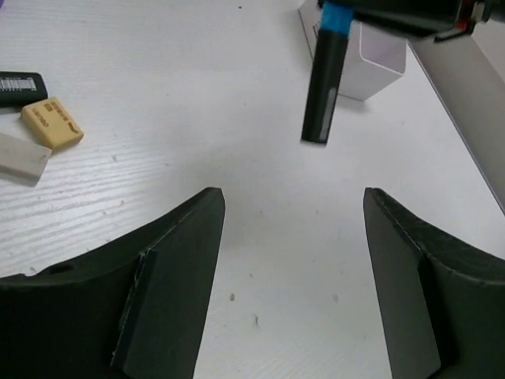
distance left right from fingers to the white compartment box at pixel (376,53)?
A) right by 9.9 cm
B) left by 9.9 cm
A

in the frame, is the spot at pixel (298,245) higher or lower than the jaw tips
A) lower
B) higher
A

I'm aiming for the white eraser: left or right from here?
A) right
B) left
B

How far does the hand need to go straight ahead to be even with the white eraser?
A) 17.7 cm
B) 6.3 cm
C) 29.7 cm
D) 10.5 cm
B

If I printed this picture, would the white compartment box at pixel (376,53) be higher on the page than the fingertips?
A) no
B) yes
B

